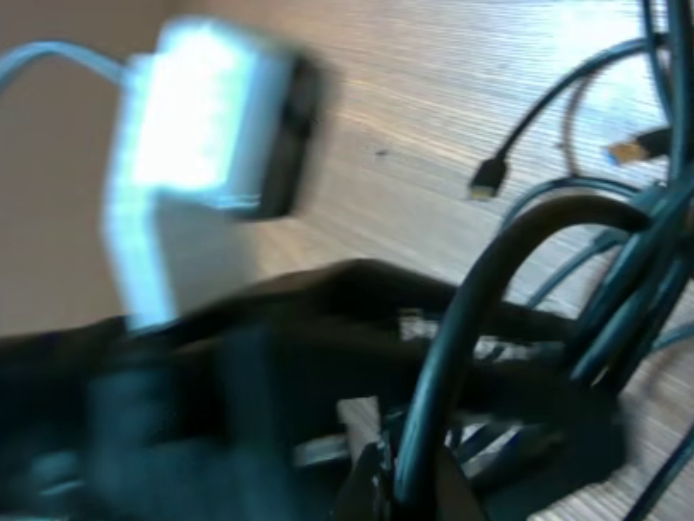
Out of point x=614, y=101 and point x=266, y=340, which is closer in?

point x=266, y=340

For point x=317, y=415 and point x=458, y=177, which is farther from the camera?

point x=458, y=177

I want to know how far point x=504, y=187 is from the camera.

about 323 mm

